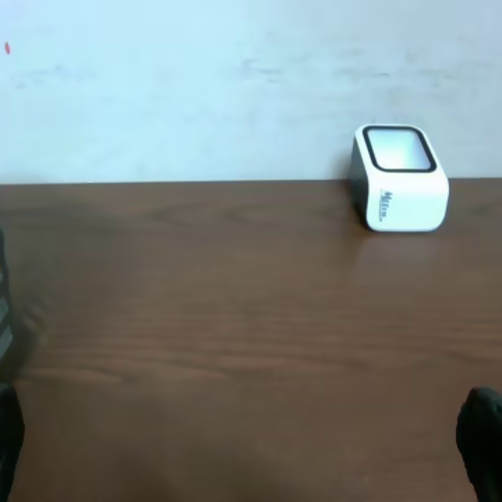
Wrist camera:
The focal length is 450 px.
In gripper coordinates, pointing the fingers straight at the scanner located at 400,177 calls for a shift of 7 inches right and 3 inches down.
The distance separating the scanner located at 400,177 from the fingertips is 17 inches.
